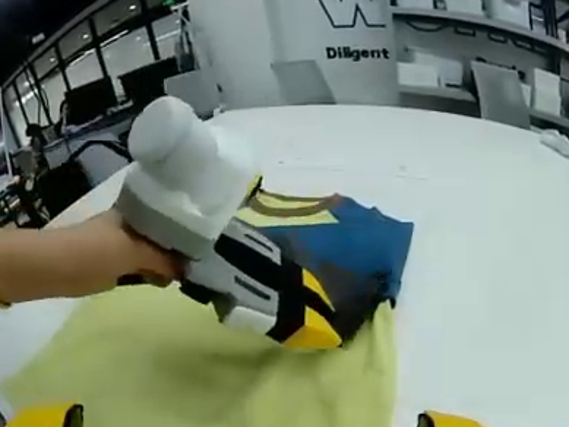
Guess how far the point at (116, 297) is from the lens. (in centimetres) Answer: 31.0 cm
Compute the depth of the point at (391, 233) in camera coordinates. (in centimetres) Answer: 34.9 cm
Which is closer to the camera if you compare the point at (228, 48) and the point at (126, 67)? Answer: The point at (228, 48)
